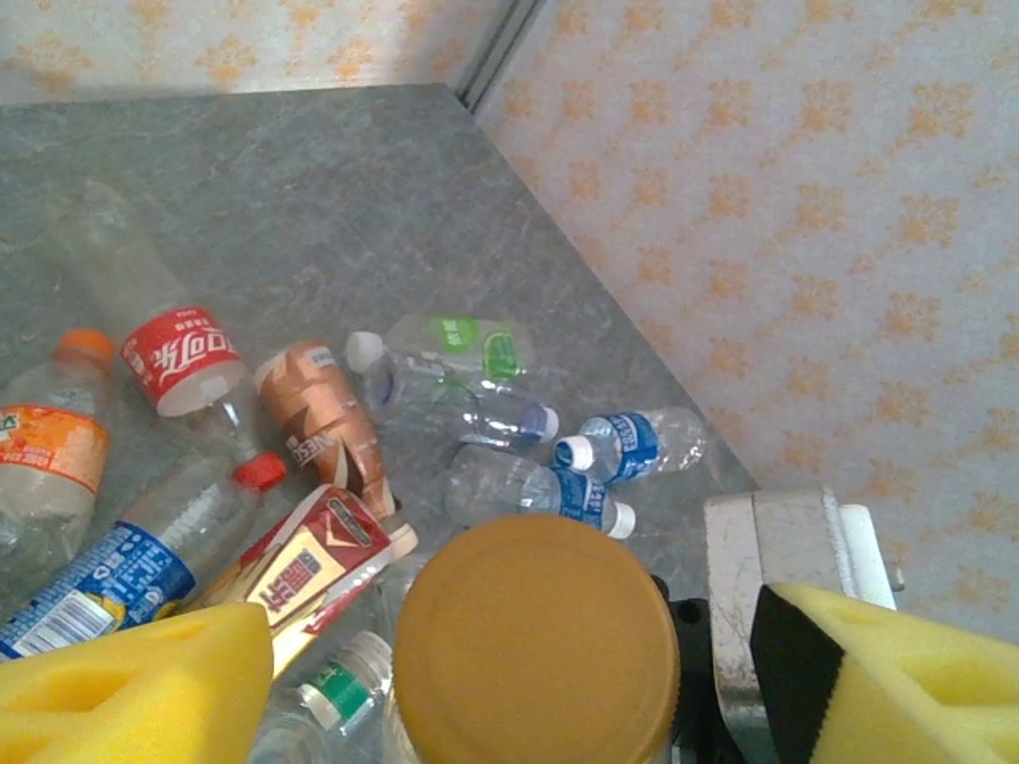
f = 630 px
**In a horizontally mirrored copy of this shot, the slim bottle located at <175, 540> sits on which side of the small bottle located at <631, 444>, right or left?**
right

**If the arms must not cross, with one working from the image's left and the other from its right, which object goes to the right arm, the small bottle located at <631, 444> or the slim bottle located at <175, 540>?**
the small bottle

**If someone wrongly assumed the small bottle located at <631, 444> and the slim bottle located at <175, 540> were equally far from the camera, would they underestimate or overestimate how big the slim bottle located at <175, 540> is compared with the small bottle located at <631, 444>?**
overestimate

